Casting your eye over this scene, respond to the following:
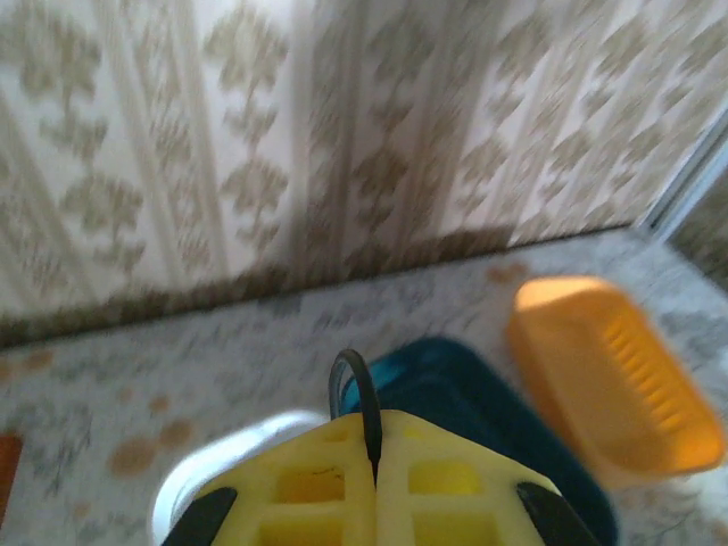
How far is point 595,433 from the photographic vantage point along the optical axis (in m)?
0.483

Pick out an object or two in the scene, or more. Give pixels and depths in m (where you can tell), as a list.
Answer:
- black cable (338, 369)
- white bin (222, 456): 0.375 m

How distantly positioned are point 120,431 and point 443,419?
1.056ft

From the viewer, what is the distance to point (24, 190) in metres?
0.375

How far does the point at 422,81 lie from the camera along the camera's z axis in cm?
44.1

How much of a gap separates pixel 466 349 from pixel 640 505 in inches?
8.99

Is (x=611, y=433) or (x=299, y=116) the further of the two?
(x=611, y=433)

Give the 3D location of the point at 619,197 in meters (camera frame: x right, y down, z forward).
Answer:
(0.414, -0.126, 0.723)

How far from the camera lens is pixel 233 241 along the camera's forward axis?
495 millimetres

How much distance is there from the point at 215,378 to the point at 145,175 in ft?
0.717

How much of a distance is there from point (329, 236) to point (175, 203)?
0.180 m

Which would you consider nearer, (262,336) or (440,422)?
(440,422)

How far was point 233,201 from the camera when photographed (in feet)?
1.506

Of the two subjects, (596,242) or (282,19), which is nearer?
(282,19)

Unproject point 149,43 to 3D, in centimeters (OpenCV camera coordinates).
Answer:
(-16.5, -17.4, 33.2)

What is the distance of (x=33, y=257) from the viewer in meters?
0.421

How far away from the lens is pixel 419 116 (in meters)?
0.469

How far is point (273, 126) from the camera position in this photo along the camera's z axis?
417 millimetres
